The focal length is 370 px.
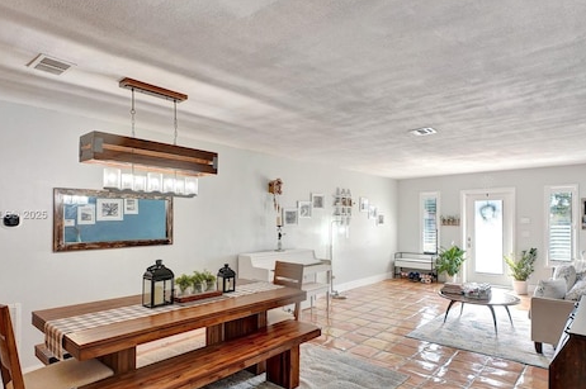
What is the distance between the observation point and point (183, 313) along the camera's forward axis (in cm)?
246

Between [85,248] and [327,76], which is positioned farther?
[85,248]

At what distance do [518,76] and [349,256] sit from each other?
5.05 m

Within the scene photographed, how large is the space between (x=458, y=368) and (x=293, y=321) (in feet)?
5.35

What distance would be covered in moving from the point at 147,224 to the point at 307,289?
2268 millimetres

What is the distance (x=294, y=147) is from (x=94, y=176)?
2479mm

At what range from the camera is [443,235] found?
807 cm

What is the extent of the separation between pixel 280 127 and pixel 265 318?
1971 millimetres

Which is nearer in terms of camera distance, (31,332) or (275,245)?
(31,332)

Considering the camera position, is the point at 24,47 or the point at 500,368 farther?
the point at 500,368

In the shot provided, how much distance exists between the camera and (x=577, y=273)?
448 cm

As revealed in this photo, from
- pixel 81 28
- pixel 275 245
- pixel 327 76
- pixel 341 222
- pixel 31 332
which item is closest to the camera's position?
pixel 81 28

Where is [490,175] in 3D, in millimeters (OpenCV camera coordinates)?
(3991, -367, 7549)

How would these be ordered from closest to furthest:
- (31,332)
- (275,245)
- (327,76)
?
(327,76) < (31,332) < (275,245)

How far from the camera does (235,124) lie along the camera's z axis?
153 inches

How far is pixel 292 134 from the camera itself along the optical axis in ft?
14.2

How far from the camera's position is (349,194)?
723cm

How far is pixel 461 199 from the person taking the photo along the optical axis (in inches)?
309

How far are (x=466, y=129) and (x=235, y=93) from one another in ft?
8.49

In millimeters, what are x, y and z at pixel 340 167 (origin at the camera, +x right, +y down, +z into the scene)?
(889, -483, 6981)

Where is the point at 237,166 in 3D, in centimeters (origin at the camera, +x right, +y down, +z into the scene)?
(-76, -37, 508)

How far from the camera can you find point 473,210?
7.73m

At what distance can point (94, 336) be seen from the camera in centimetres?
198
